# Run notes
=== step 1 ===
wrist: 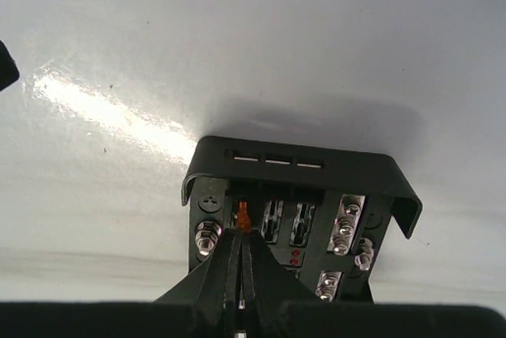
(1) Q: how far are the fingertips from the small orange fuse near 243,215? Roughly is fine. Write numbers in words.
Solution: one centimetre
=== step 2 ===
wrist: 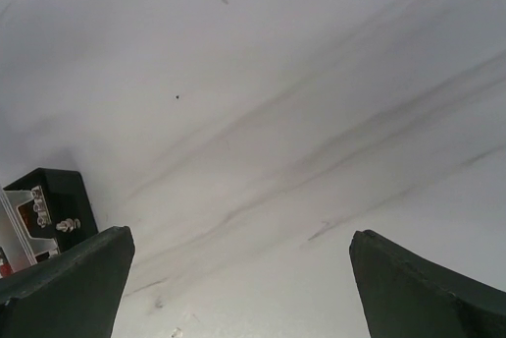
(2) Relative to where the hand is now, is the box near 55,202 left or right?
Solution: left
